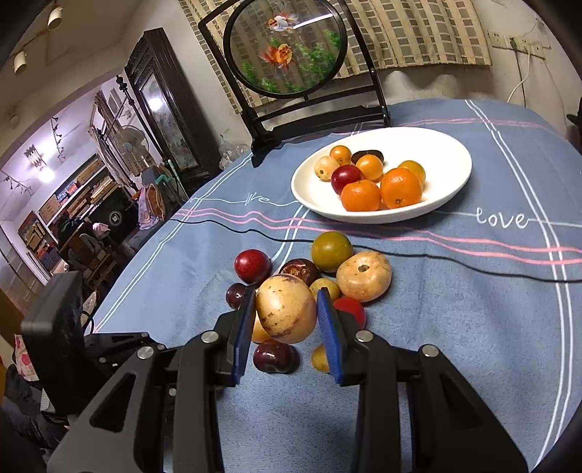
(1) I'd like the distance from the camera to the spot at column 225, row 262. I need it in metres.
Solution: 0.290 metres
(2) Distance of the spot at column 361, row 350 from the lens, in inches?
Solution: 2.8 inches
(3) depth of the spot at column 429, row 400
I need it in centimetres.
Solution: 4.4 centimetres
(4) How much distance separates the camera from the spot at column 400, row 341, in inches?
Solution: 5.3 inches
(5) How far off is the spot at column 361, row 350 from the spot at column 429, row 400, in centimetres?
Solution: 3.3 centimetres
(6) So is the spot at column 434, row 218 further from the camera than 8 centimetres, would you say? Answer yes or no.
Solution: yes
